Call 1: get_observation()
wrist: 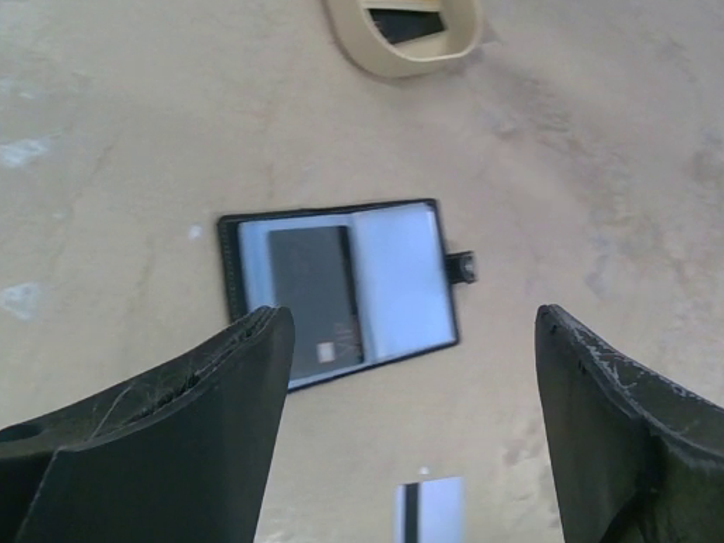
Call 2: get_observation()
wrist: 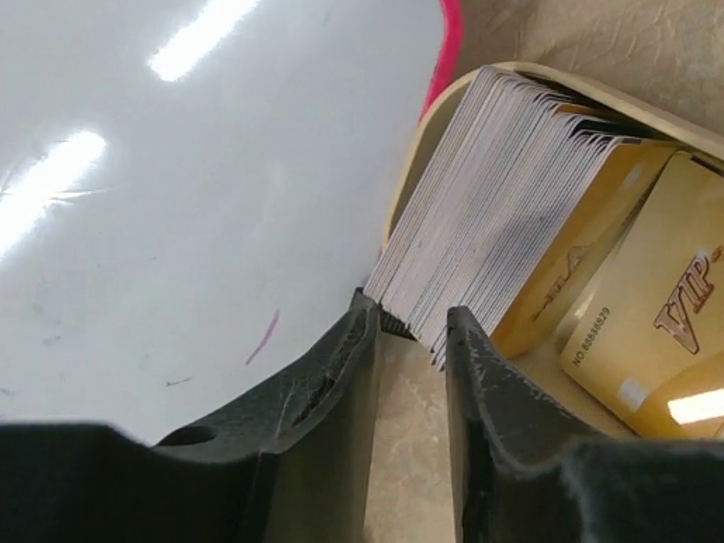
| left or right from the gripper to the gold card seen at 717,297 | right |
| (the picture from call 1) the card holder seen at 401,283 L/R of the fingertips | left |
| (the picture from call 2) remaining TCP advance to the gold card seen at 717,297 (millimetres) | 21 |
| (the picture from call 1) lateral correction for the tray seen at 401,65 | left |
